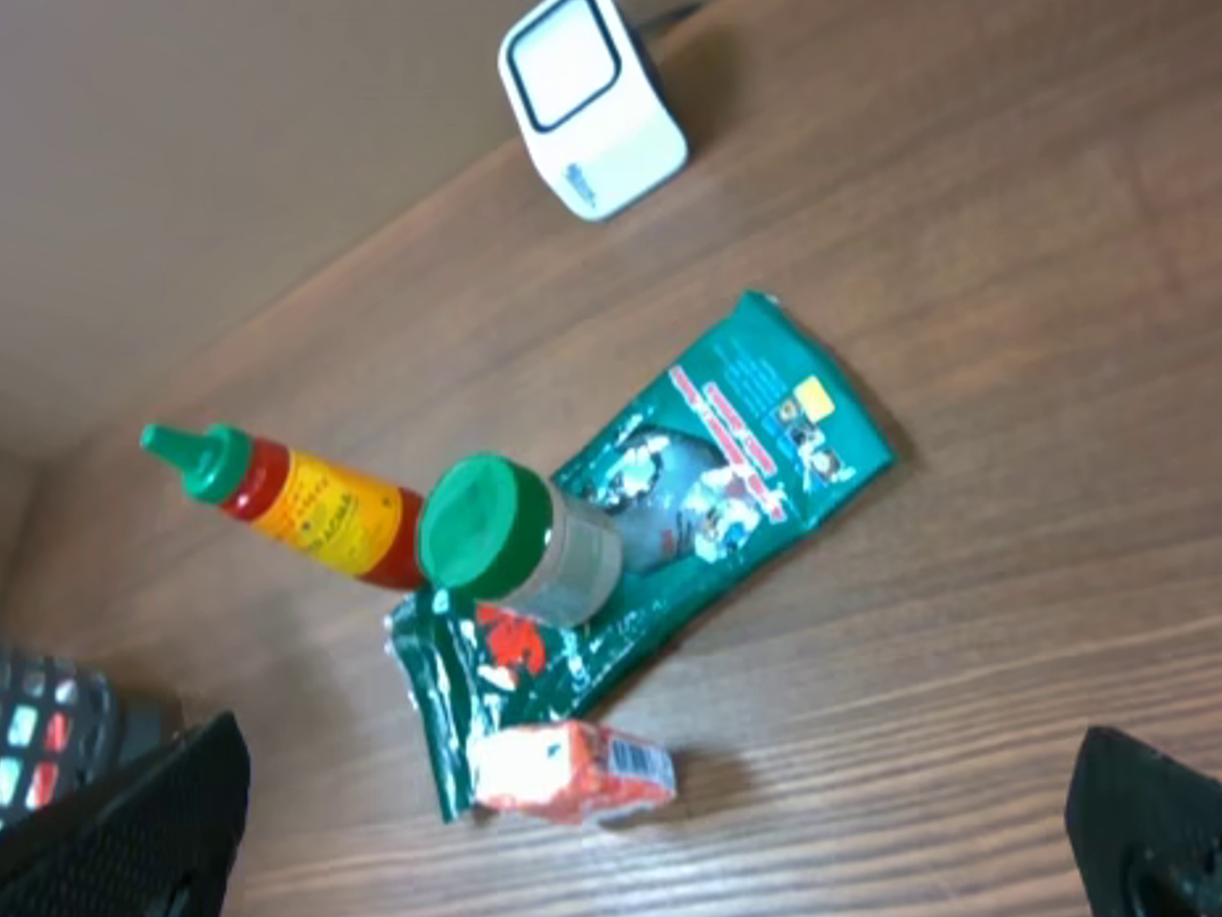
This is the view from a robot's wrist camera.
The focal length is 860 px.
grip width for the yellow label at pixel <335, 512>: 2.5 inches
the small red-silver packet/the green pouch closer to camera: the small red-silver packet
